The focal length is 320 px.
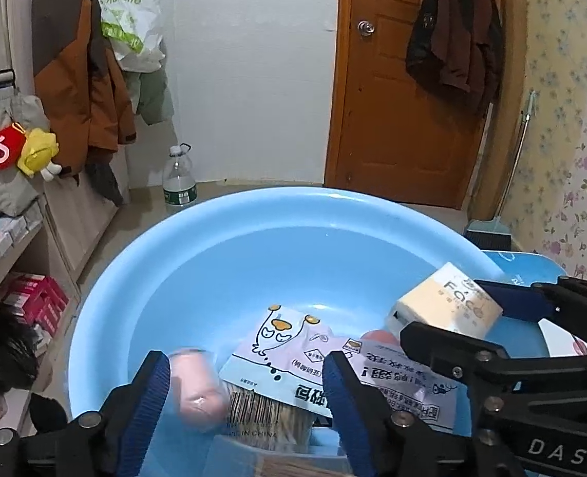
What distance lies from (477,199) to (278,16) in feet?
4.564

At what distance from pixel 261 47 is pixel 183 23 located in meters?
0.354

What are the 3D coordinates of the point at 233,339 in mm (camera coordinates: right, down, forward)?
(-43, 73, 218)

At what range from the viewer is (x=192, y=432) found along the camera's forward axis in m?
0.131

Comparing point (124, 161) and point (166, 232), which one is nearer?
point (166, 232)

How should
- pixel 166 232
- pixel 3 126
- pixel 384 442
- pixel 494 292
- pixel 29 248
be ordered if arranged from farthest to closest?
pixel 29 248 → pixel 3 126 → pixel 166 232 → pixel 494 292 → pixel 384 442

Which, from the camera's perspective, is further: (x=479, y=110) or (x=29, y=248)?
(x=479, y=110)

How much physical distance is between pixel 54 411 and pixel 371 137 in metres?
1.665

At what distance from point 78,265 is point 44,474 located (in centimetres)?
111.7

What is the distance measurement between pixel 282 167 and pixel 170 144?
21.93 inches

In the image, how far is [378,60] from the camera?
126.2cm

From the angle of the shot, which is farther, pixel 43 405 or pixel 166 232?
pixel 43 405

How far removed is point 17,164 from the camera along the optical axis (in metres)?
0.517

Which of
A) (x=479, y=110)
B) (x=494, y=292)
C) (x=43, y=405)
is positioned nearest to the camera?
(x=494, y=292)

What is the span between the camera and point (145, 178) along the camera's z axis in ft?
4.765

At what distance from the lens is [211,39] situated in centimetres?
112.7

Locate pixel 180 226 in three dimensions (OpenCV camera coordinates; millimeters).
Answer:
(-74, -9, 200)

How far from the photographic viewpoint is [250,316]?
0.231 meters

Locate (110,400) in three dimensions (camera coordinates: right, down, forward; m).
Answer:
(-0.052, 0.046, 0.071)

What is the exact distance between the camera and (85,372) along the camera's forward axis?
0.327ft

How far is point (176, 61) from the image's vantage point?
1159 mm

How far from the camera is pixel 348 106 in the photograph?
1.382m

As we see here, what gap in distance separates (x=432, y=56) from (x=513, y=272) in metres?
1.172
